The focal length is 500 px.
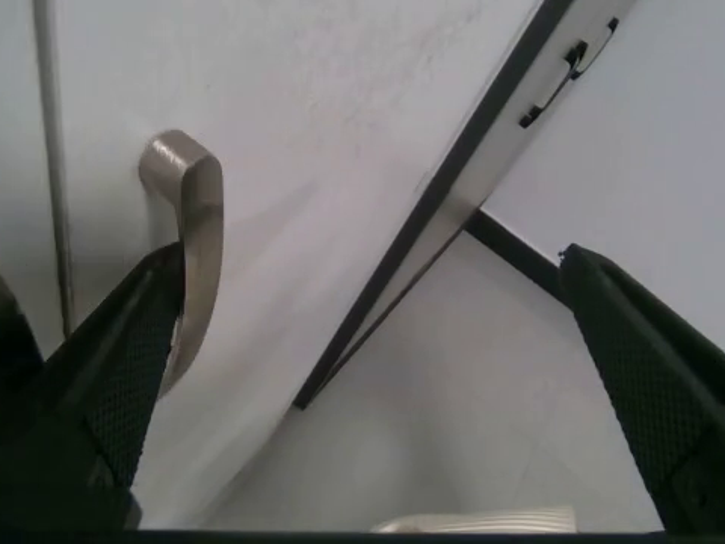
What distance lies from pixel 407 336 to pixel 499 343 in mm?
249

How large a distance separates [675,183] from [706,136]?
104mm

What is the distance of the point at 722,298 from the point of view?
3.683 ft

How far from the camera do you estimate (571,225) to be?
1219mm

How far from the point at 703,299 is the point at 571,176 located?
0.406 metres

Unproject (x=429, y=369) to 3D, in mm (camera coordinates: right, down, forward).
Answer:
(134, 198, 1010)

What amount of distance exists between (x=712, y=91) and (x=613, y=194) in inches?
10.25

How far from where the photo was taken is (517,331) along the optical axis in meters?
1.205

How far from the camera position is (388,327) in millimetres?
1031

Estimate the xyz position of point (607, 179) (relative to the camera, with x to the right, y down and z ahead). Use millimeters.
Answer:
(547, -208, 1131)

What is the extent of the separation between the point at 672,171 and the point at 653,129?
10.0 centimetres

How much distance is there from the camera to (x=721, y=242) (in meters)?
1.074

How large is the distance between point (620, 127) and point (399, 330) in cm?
63.6

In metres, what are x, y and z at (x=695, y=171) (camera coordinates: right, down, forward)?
(0.681, -0.206, 1.041)

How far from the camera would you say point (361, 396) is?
90.0 centimetres

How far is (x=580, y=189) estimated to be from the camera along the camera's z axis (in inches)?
45.92

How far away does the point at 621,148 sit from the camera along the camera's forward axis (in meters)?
1.089

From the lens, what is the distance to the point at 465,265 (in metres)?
1.265
